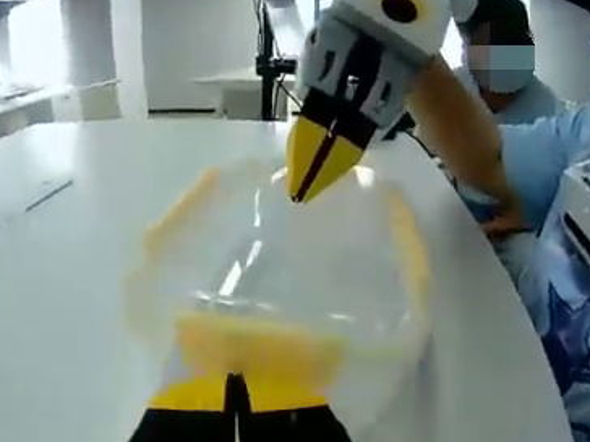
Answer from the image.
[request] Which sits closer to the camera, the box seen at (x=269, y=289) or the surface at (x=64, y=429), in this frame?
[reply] The surface at (x=64, y=429)
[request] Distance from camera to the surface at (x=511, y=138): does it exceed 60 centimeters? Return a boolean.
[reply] False
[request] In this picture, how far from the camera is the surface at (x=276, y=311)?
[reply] 23.3 centimeters
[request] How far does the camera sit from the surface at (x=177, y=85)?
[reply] 446.0 centimeters
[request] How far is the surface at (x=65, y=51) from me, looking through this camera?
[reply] 369.6 centimeters
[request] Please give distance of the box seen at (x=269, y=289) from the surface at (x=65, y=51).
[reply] 535.7 centimeters
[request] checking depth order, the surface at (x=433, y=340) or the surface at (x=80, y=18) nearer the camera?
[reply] The surface at (x=433, y=340)
